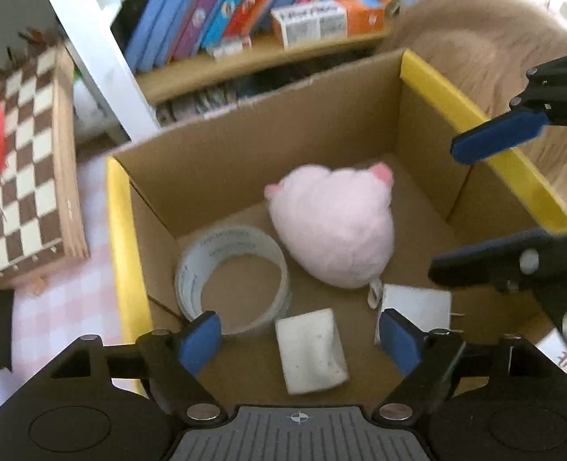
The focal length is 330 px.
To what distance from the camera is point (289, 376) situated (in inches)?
7.97

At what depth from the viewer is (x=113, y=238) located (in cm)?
16.7

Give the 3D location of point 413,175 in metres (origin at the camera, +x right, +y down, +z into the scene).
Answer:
(0.121, -0.052, 0.286)

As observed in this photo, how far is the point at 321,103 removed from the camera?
0.753ft

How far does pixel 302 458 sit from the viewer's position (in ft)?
0.156

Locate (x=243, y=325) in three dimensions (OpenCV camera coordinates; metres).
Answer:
(-0.032, 0.074, 0.247)

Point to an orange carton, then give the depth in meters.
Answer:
[326,19], 0.352 meters

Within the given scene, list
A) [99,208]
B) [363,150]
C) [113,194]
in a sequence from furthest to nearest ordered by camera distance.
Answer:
[99,208] → [363,150] → [113,194]

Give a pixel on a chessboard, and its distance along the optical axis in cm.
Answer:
(28,166), 27.2 cm

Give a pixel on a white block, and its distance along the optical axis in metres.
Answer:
(311, 351), 0.206 metres

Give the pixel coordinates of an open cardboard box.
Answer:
(476, 122)

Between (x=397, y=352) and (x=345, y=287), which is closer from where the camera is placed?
(x=397, y=352)

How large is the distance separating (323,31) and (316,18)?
0.070 ft

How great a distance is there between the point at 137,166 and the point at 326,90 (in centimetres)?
14.6

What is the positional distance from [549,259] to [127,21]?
0.487 m

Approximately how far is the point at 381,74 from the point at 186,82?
0.843 feet

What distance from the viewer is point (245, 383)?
22.5 centimetres

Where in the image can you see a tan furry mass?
(498,48)

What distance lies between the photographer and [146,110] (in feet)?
1.204

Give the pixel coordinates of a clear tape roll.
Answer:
(230, 239)

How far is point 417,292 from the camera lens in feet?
0.706

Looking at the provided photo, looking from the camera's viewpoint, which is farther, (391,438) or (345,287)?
(345,287)

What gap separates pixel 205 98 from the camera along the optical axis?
0.439 metres
